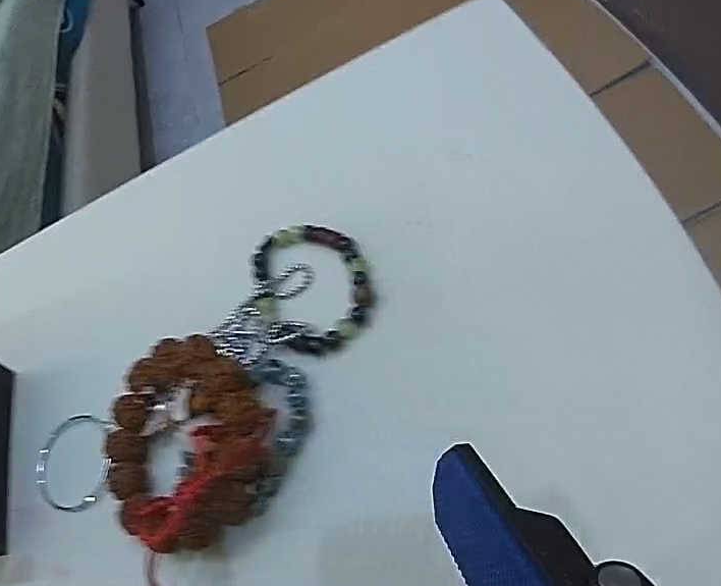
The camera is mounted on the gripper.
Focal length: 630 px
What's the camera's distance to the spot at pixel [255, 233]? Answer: 319mm
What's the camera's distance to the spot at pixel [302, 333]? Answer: 273mm
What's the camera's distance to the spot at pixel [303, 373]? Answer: 268mm
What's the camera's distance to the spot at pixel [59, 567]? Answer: 255mm
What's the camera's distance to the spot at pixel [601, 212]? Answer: 250mm
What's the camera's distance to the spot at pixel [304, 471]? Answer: 245mm
